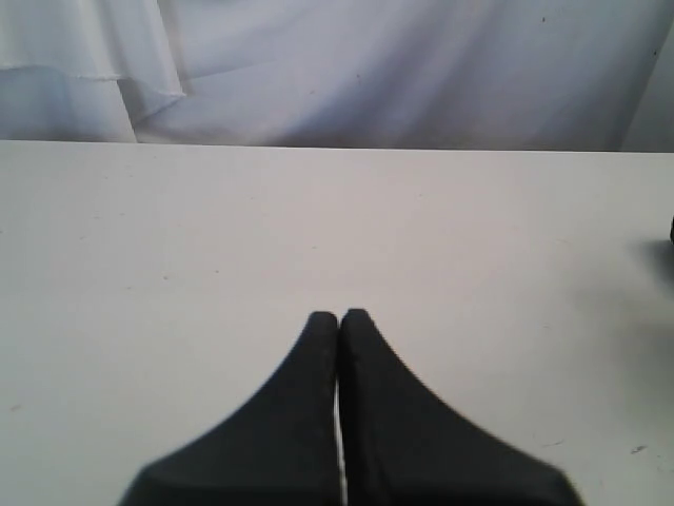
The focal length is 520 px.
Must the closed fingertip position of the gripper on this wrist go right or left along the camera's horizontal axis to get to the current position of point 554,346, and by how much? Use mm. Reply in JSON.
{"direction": "right", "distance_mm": 159}

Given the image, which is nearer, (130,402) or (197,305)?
(130,402)

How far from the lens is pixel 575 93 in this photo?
843 millimetres

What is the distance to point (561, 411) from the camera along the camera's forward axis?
0.333 m

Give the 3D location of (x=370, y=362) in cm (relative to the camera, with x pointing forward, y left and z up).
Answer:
(9.0, -0.6, -2.3)

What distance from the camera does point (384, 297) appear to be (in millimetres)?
426

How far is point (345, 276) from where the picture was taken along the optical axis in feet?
1.479

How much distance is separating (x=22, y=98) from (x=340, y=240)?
1.906ft

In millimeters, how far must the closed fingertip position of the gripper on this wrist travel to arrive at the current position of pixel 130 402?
268

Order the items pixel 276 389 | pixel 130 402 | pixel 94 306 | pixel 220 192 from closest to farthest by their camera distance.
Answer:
pixel 276 389, pixel 130 402, pixel 94 306, pixel 220 192

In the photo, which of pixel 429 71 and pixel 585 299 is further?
pixel 429 71

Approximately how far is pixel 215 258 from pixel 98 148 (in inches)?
12.61

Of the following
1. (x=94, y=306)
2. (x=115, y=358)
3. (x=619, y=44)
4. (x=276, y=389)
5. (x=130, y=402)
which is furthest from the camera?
(x=619, y=44)

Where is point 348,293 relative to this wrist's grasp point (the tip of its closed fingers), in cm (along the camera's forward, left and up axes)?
(31.2, -0.9, -2.1)

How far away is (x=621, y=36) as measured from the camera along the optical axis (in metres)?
0.794

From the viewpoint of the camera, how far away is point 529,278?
1.480 feet

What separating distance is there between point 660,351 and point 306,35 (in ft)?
2.010

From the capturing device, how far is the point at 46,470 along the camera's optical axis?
11.66 inches

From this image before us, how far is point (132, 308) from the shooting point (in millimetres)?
414

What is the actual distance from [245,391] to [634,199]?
0.470 m

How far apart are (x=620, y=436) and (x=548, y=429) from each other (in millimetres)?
43

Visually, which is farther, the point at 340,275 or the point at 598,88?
the point at 598,88

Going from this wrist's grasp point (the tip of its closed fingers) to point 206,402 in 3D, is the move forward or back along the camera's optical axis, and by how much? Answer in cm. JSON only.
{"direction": "forward", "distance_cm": 21.7}

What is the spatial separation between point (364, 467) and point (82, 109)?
83.4 centimetres

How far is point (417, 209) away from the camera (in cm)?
55.4

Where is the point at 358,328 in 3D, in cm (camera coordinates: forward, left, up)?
(10.6, -0.5, -2.0)

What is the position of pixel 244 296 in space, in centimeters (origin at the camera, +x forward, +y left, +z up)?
(42.7, 7.4, -5.5)
